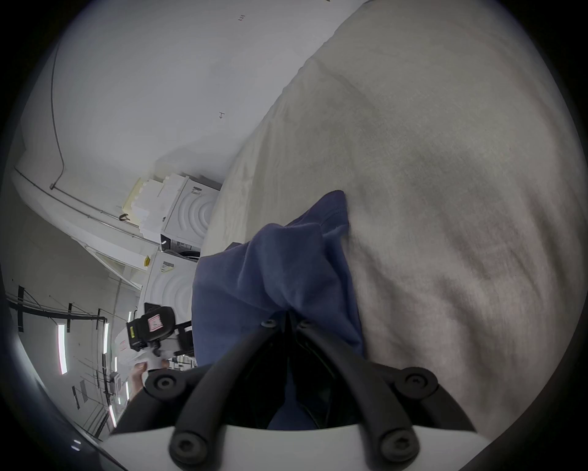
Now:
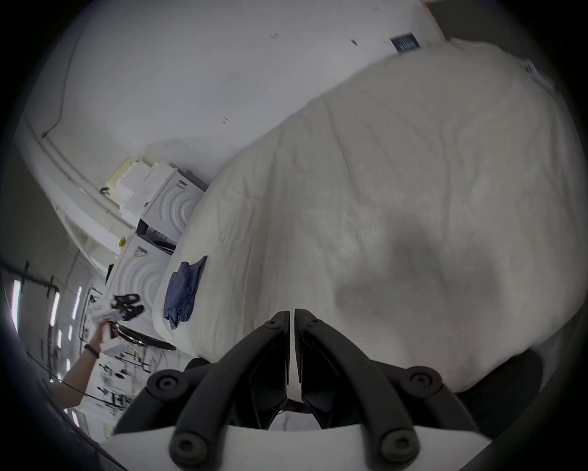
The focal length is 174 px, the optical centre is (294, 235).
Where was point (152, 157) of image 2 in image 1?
[161, 172]
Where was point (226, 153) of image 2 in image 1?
[232, 147]
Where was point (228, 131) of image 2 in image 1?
[227, 124]
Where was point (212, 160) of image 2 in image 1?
[221, 158]
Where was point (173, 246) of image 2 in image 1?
[198, 253]
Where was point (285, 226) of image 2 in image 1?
[278, 196]
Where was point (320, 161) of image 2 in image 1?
[313, 102]
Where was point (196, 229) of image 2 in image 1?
[212, 231]
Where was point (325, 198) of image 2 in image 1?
[325, 135]
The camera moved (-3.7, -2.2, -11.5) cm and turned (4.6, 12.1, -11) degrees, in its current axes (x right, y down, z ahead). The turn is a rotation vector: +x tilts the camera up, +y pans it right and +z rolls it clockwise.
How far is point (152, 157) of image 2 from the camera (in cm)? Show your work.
Match in image 1: (161, 172)
Lens distortion: too large to triangulate
Estimated depth ≈ 118.9 cm
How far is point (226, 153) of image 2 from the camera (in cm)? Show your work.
Match in image 1: (232, 147)
Lens distortion: too large to triangulate
Estimated depth ≈ 122.1 cm
